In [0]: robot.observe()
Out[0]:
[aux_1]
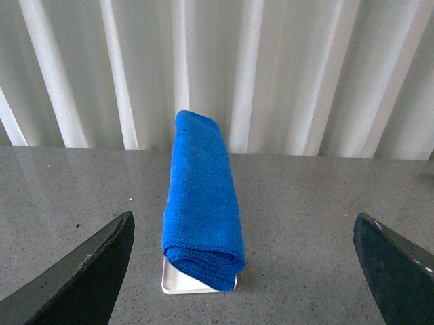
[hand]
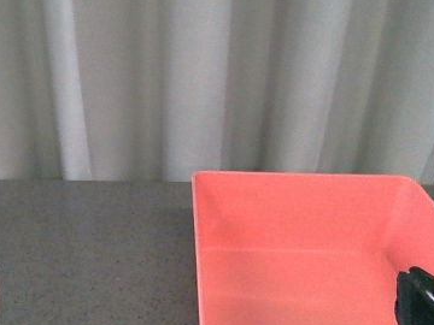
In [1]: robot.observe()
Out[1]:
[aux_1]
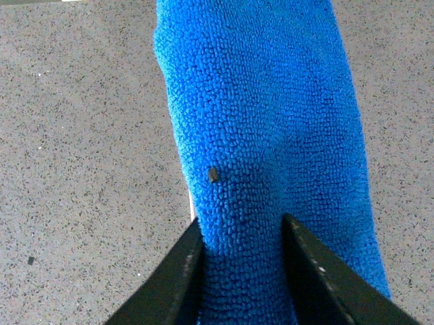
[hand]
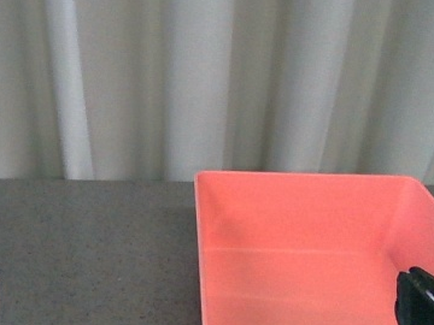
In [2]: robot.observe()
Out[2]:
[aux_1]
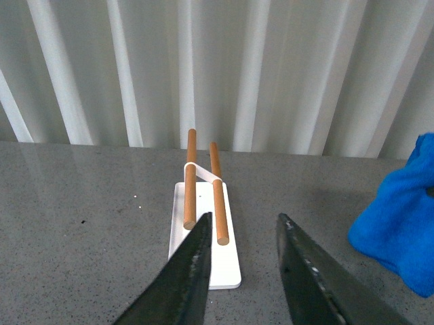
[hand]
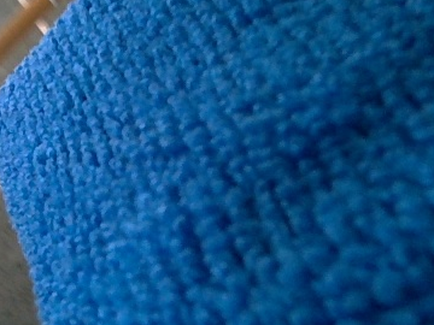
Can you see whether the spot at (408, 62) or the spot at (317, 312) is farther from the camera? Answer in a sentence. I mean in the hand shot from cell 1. The spot at (408, 62), it's more distant.
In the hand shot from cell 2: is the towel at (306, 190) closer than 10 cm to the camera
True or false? true
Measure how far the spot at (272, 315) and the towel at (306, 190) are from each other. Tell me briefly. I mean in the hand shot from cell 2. Straight line: 1.6 cm.
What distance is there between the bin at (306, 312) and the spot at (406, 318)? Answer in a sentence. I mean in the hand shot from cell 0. It's about 42.4 cm.
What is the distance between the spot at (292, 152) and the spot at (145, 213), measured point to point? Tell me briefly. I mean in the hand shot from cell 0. roughly 23.1 cm
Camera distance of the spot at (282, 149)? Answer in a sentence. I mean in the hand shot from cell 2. The camera is 6.3 cm from the spot at (282, 149).
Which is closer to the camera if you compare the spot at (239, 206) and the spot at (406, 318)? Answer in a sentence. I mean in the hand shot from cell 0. That's the spot at (406, 318).
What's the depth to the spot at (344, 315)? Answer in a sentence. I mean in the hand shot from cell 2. That's 5.3 cm.
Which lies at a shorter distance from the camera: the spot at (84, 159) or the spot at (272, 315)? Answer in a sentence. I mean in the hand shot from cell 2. The spot at (272, 315) is in front.
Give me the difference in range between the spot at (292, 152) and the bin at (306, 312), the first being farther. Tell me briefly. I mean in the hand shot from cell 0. Roughly 21.2 cm.
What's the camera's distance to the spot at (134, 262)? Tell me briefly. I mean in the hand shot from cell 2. Approximately 6.4 cm.
